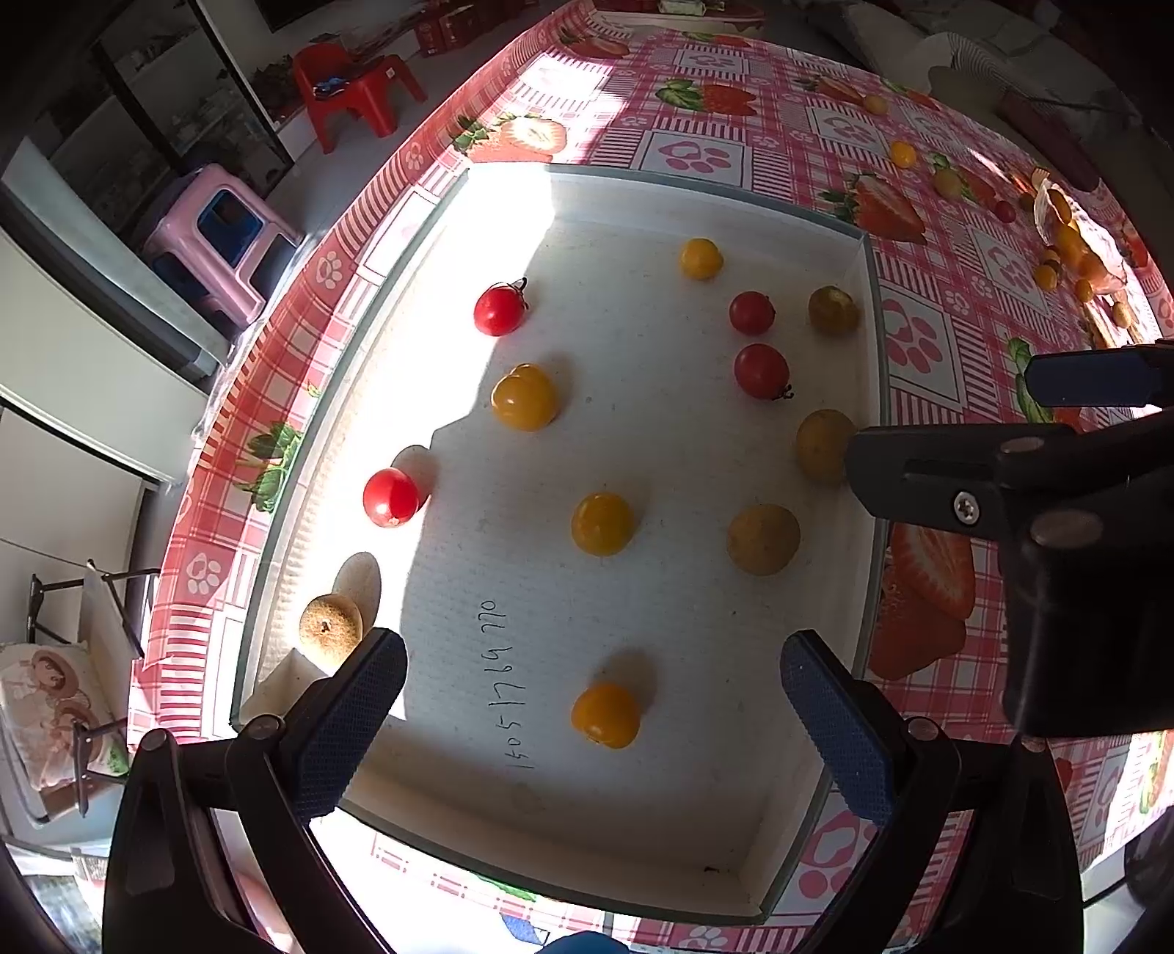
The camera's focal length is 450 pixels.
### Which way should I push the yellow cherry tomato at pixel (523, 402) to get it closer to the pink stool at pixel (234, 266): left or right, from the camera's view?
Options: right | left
left

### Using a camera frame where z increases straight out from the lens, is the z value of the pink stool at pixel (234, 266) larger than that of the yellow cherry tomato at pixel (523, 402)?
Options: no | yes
yes

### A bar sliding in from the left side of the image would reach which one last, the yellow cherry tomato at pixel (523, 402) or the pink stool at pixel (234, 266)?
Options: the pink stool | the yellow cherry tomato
the yellow cherry tomato

